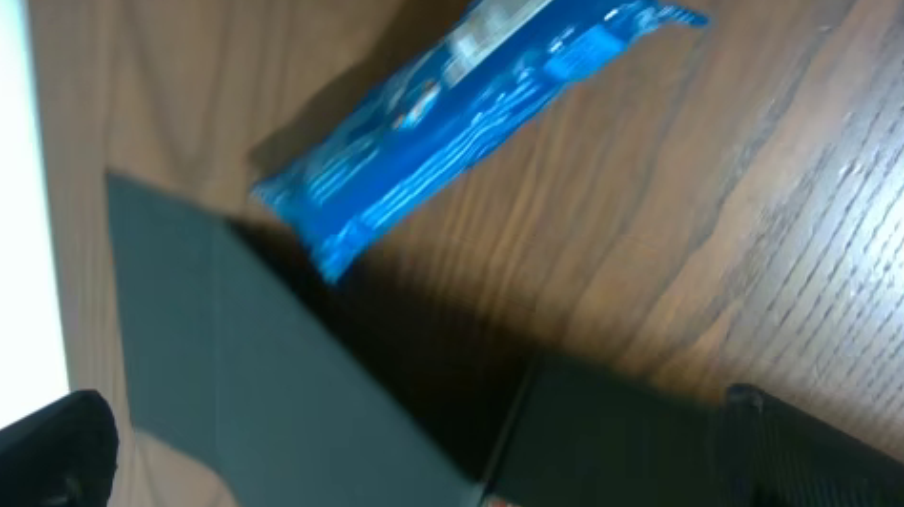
> In the direction the gripper is pointing, how far off is the dark blue snack packet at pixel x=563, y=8?
around 0.102 m
> Where's the dark blue snack packet relative to the claw, left or right?
right
> Find how much the dark blue snack packet is above or below the end effector axis, per the wrist camera.
0.051 m up
